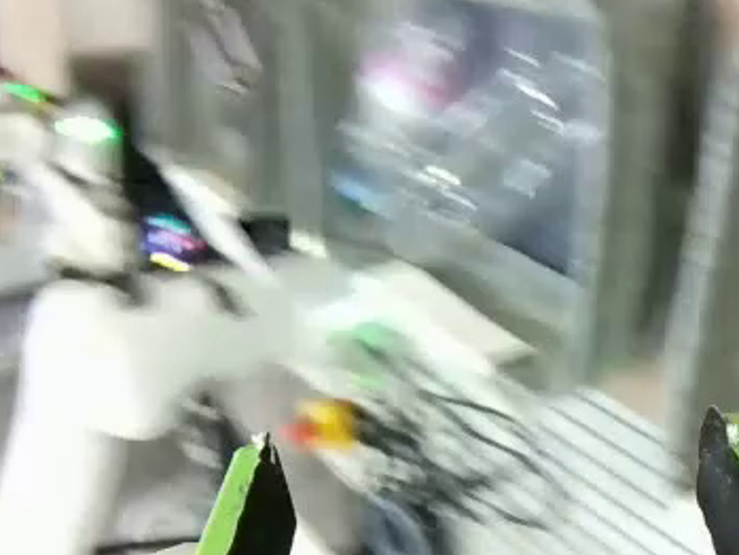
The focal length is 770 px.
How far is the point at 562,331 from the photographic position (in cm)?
48.1

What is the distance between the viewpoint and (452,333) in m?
0.476

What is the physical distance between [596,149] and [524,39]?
0.164 meters

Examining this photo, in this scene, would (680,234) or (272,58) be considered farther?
(272,58)

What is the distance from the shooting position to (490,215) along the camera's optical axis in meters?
0.516

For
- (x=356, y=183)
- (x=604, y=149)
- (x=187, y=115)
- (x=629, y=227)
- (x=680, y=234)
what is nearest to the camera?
(x=604, y=149)

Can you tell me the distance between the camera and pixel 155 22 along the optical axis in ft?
2.636

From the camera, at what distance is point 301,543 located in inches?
43.60

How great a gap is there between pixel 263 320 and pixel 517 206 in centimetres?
45.5

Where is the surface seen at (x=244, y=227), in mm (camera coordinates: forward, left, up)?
(706, 116, 45)

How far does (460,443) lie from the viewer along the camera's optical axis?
0.880m

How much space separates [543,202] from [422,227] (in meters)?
0.089

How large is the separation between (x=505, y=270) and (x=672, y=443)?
222mm

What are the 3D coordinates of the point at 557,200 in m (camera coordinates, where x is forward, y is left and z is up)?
(0.480, -0.120, 0.049)

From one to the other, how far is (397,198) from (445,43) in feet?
0.380

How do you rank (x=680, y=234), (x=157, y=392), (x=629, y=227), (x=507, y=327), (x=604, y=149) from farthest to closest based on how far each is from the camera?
(x=157, y=392), (x=507, y=327), (x=680, y=234), (x=629, y=227), (x=604, y=149)

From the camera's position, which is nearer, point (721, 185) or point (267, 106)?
point (721, 185)

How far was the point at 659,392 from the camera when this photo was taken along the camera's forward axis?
454mm

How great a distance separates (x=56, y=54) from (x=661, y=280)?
5.248 feet

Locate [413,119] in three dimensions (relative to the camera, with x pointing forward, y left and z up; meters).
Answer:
(0.520, -0.029, 0.108)

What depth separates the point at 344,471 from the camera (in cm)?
109.7

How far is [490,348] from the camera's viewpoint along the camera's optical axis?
1.509ft

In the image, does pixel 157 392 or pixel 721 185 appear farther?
pixel 157 392
